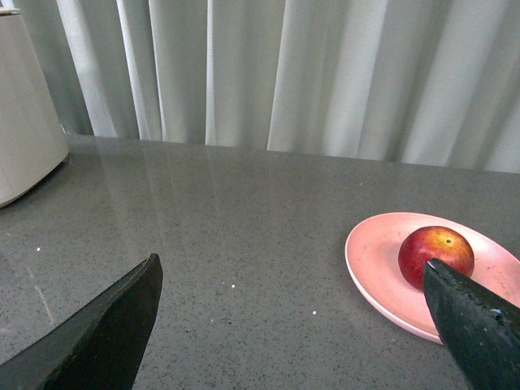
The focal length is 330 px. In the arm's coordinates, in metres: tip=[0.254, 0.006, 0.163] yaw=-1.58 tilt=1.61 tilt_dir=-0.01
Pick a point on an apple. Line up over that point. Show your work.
Apple: at (441, 243)
Where the gripper would land: below the image
Gap right in the image: about 0.205 m
Gap up in the image: about 0.224 m
Image right, in the arm's axes = (cos(yaw), sin(yaw)) = (cos(-1.58), sin(-1.58)) = (-0.009, -1.000)
Image up, in the arm's axes = (-sin(yaw), cos(yaw)) = (1.000, -0.009)
Move = gap right * image right + gap up * image up = 0.205 * (-0.009, -1.000) + 0.224 * (1.000, -0.009) = (0.222, -0.207) m
New position = tip + move = (0.254, 0.006) + (0.222, -0.207) = (0.476, -0.201) m
Distance to move = sqrt(0.222^2 + (-0.207)^2) = 0.304 m
Already lined up (within 0.02 m)? 0.304 >= 0.02, so no
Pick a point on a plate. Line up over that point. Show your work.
Plate: at (372, 245)
Where the gripper would land: below the image
Gap right in the image: about 0.158 m
Gap up in the image: about 0.298 m
Image right, in the arm's axes = (cos(yaw), sin(yaw)) = (cos(-1.58), sin(-1.58)) = (-0.009, -1.000)
Image up, in the arm's axes = (-sin(yaw), cos(yaw)) = (1.000, -0.009)
Move = gap right * image right + gap up * image up = 0.158 * (-0.009, -1.000) + 0.298 * (1.000, -0.009) = (0.297, -0.161) m
New position = tip + move = (0.254, 0.006) + (0.297, -0.161) = (0.551, -0.155) m
Distance to move = sqrt(0.297^2 + (-0.161)^2) = 0.338 m
Already lined up (within 0.02 m)? 0.338 >= 0.02, so no
